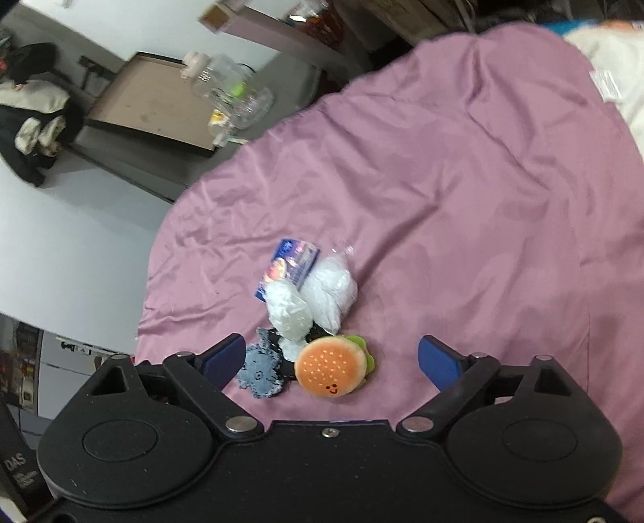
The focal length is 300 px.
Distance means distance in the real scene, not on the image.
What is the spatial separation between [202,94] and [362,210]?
523 millimetres

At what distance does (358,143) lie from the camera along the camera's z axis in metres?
0.312

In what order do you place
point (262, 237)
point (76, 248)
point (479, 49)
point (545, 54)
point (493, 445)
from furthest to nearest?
point (76, 248) → point (262, 237) → point (479, 49) → point (545, 54) → point (493, 445)

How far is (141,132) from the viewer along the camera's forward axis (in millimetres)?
609

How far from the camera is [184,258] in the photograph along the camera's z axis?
1.659 feet

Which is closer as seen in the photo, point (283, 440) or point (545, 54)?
point (283, 440)

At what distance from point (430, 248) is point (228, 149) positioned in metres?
0.581

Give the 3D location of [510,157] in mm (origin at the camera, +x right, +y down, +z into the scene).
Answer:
(147, -89, 203)

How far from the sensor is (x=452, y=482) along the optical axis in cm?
3.9

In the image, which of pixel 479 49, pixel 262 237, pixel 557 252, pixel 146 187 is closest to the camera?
pixel 557 252

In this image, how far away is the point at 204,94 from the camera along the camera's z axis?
53.9cm

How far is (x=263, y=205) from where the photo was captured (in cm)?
39.4

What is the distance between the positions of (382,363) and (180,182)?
70.8 cm

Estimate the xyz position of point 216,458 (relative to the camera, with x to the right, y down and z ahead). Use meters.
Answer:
(-0.022, 0.036, 0.045)

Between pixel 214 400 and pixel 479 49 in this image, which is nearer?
pixel 214 400

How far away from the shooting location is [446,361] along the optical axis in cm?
10.3

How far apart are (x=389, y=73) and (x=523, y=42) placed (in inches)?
6.87

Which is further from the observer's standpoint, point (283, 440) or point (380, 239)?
point (380, 239)

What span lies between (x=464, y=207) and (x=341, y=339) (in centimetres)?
14.3

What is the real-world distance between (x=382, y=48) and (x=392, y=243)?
0.714 m

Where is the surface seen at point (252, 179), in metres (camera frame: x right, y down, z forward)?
(-0.117, -0.131, 0.432)

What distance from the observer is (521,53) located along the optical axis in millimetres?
198

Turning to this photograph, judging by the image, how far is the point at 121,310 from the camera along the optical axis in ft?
4.124
